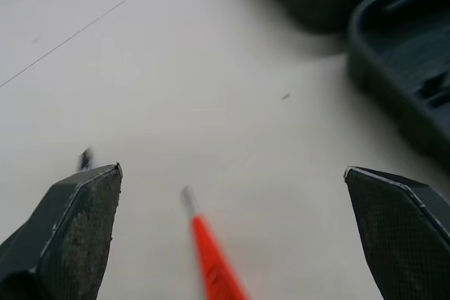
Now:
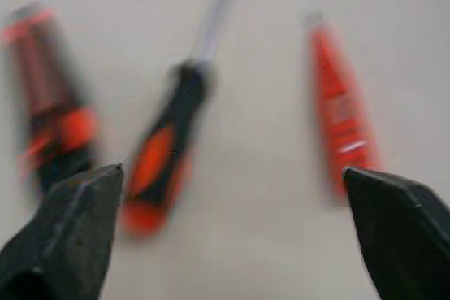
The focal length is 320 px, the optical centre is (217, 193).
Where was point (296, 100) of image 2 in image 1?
[195, 268]
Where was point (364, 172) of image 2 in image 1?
on the gripper
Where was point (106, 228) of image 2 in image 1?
on the gripper
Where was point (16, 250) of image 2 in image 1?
on the gripper
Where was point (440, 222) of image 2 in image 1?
on the gripper
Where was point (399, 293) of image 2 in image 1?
on the gripper
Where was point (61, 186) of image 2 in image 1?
on the gripper
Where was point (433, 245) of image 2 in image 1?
on the gripper
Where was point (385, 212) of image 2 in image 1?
on the gripper
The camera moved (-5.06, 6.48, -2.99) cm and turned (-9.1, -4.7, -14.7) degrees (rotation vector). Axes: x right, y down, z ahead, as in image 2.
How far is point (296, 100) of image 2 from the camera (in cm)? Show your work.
Same point in image 1: (195, 268)
Lens distortion: small
Corrected for the turn = (195, 268) rotated by (9.1, 4.7, 14.7) degrees = (210, 212)
Shift in y = 212 − 100 = 112 px
Pixels from centre = 212 − 193 = 19 px
Depth = (focal length × move down − pixels from centre × move ahead) ÷ shift = (320 × 6.48 − 19 × (-2.99)) ÷ 112 = (2073.6 − (-56.81)) ÷ 112 = 2130.41 ÷ 112 = 19.0 cm
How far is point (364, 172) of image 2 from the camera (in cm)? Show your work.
Same point in image 1: it moves with the camera, so can't triangulate
Estimated depth ≈ 8.9 cm
